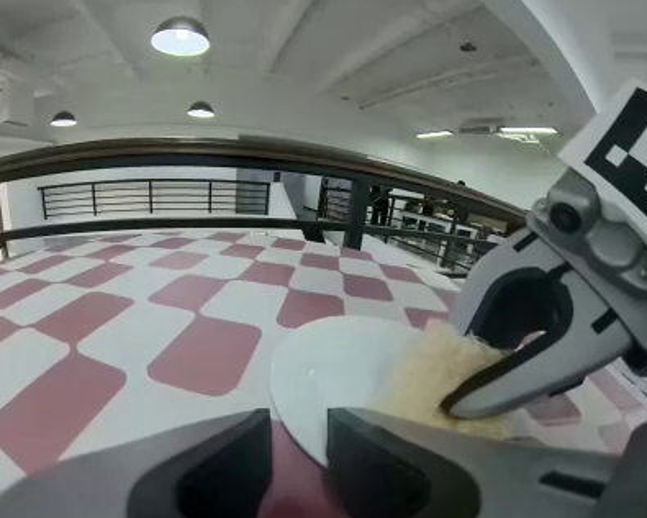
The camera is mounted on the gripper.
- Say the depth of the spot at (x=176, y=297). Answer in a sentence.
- By my estimate, the spot at (x=176, y=297) is 0.23 m from the camera.
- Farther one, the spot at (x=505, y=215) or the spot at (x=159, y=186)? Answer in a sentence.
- Depth comparison of the spot at (x=505, y=215) and the spot at (x=159, y=186): the farther is the spot at (x=159, y=186).
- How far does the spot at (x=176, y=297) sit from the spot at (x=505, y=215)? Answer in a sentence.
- The Euclidean distance from the spot at (x=505, y=215) to the spot at (x=176, y=297) measures 1.61 m.
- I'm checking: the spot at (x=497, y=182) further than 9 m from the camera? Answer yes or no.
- no
